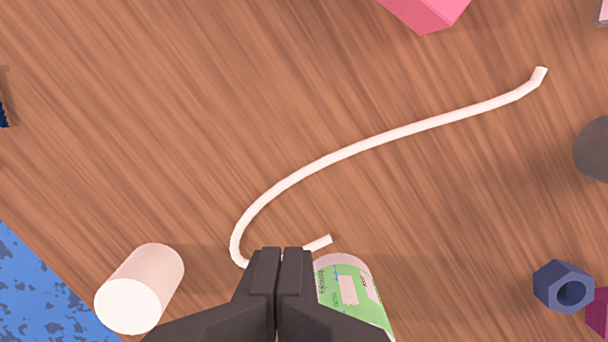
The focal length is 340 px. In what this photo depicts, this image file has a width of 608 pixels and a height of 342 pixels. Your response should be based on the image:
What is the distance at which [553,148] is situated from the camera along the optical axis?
9.01 inches

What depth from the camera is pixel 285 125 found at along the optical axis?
221 mm

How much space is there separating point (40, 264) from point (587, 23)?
1.302 ft

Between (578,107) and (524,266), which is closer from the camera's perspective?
(578,107)

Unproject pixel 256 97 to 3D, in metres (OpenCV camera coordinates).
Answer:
(-0.030, -0.047, 0.215)

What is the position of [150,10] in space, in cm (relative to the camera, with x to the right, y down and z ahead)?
(-9.0, -9.4, 20.0)

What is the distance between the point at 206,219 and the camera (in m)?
0.238

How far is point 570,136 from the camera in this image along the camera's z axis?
0.744 feet

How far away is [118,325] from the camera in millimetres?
209

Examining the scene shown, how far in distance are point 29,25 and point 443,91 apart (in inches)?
9.98

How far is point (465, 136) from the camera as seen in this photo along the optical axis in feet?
0.739

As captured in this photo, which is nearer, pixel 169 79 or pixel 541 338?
pixel 169 79

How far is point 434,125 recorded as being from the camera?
0.712 ft

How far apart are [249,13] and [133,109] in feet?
0.309

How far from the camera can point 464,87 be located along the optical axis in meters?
0.217

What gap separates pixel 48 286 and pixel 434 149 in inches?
11.53

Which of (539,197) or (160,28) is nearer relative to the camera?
(160,28)
